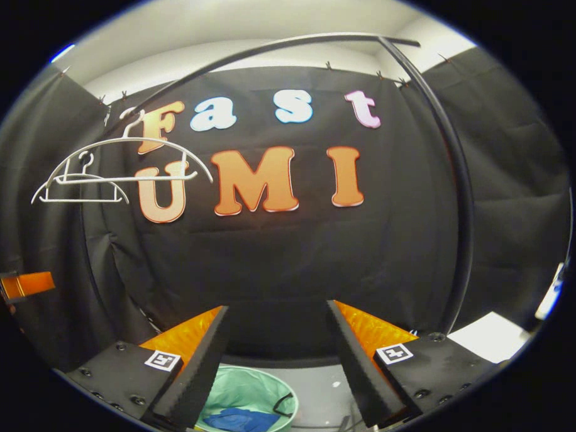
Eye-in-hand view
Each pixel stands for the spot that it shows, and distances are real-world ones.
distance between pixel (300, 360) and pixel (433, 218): 50.1 inches
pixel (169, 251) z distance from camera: 32.7 inches
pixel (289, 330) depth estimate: 36.5 inches
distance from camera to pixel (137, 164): 30.3 inches
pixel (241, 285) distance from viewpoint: 34.7 inches
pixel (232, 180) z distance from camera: 33.6 inches
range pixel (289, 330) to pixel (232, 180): 36.0 inches
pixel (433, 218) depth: 38.3 inches
